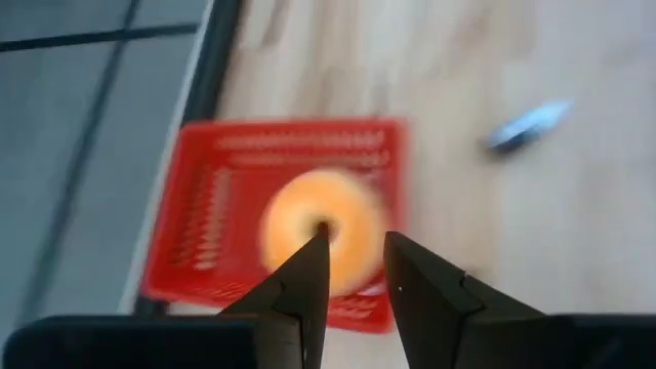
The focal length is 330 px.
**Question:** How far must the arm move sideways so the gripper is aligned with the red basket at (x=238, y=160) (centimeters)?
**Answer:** Something like 7.5 cm to the left.

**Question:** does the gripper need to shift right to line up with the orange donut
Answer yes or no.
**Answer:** no

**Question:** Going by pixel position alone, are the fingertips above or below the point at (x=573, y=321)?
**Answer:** In the image, the fingertips are above the point at (x=573, y=321).

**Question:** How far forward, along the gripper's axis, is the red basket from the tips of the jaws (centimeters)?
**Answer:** Estimated 12.8 cm.

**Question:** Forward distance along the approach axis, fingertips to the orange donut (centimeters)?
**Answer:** 10.1 cm more.

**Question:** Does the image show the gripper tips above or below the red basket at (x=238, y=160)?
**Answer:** The gripper tips appear below the red basket at (x=238, y=160) in the image.

